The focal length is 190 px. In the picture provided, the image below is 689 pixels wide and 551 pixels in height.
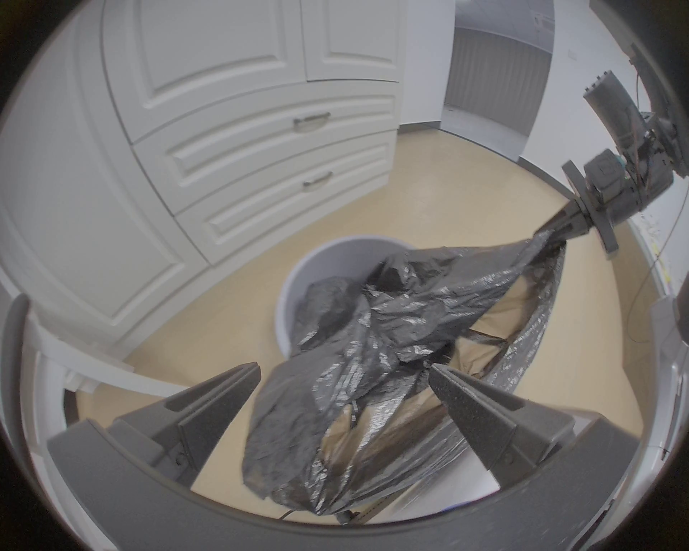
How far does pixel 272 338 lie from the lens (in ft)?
1.41

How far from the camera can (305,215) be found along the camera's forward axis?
24.07 inches

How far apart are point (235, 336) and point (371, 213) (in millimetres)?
615

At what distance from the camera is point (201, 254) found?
41.8cm

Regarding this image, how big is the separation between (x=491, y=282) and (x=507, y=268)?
0.92 inches

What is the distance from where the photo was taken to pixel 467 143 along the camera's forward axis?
1415 millimetres

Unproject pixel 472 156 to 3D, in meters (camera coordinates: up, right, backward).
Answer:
(0.973, 1.044, -1.165)

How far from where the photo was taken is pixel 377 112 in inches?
19.18

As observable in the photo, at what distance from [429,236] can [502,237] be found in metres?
0.37

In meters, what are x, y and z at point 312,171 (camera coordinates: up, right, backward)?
(0.312, -0.094, -0.505)

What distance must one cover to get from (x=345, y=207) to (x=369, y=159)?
0.21 m

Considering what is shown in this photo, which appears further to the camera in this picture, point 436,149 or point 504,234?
point 436,149

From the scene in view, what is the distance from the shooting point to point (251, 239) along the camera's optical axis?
0.51m

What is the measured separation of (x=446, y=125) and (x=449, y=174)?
1.48 meters

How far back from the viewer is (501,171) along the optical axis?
106.2cm

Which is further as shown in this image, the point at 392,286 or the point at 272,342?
the point at 272,342

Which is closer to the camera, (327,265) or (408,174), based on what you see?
(327,265)

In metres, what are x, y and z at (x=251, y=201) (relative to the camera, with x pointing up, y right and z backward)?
(0.196, -0.244, -0.436)

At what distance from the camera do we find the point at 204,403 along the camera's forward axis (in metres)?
0.05

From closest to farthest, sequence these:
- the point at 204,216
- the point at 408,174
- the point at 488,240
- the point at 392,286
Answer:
the point at 392,286 → the point at 204,216 → the point at 488,240 → the point at 408,174

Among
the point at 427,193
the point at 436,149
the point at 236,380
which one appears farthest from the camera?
the point at 436,149

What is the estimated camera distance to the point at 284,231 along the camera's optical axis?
23.34 inches

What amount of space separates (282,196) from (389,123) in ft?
1.57
